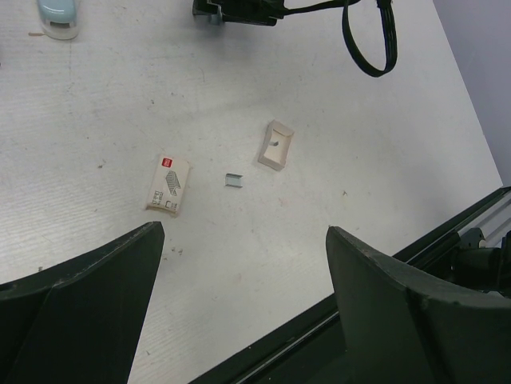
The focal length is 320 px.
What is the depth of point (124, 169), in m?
0.294
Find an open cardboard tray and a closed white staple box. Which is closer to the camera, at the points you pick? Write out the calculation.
Open cardboard tray: pixel (275, 146), depth ≈ 37.8 cm
Closed white staple box: pixel (168, 184), depth ≈ 29.3 cm
Compare the depths: 29.3 < 37.8
Closer to the camera: closed white staple box
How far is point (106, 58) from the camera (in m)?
0.305
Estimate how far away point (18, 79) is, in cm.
26.7
